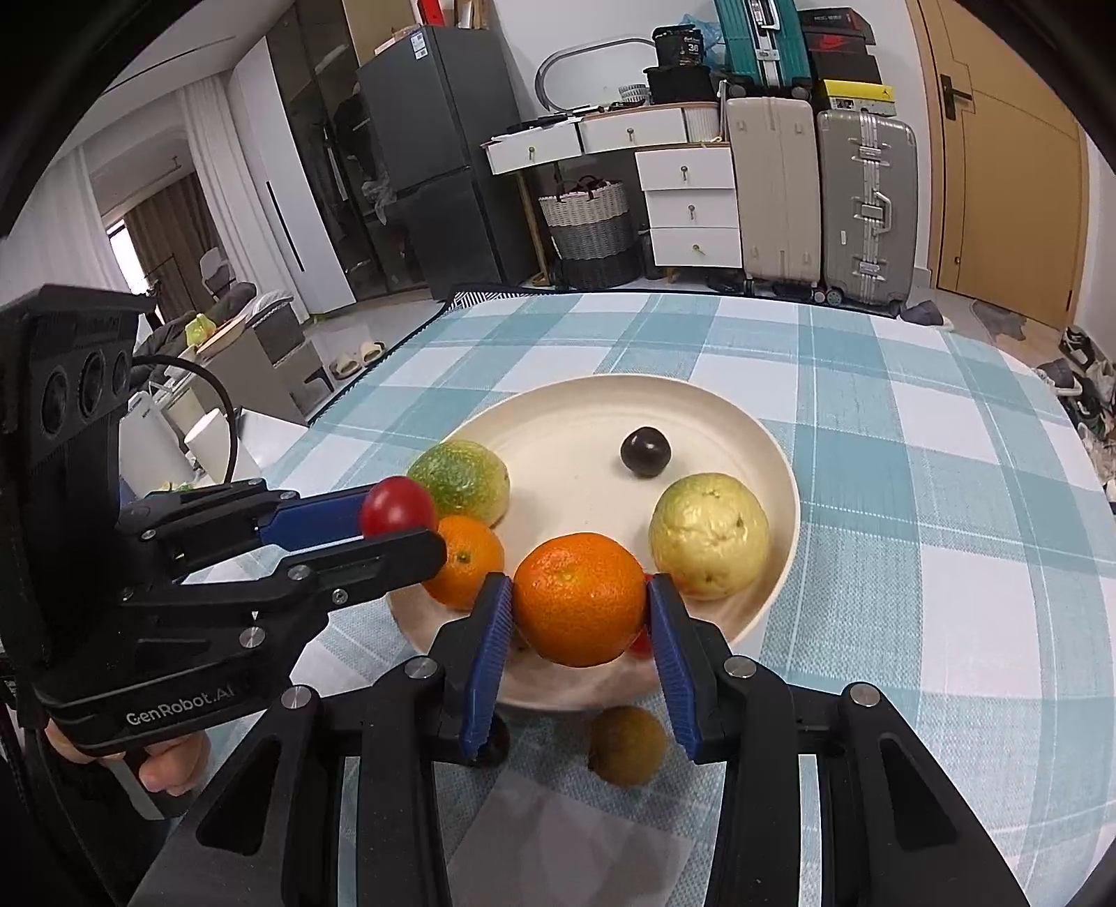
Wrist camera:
[request] Is a finger opening of 5 centimetres too small for the dark purple fruit @ (645, 451)?
[reply] nope
[request] Where is the dark tall fridge @ (427, 149) relative to the dark purple fruit @ (645, 451) in the image, left or right?
[reply] left
[request] To get the orange @ (579, 596) over to the dark tall fridge @ (427, 149), would it have to move closer to the camera or farther from the camera?
[reply] farther
[request] Can you tell whether the dark purple fruit @ (645, 451) is farther from the camera or closer to it than the dark tall fridge @ (427, 149)?
[reply] closer
[request] To end up at the cream plate @ (556, 436), does the dark tall fridge @ (427, 149) have to move farther from the camera or closer to it?
[reply] closer
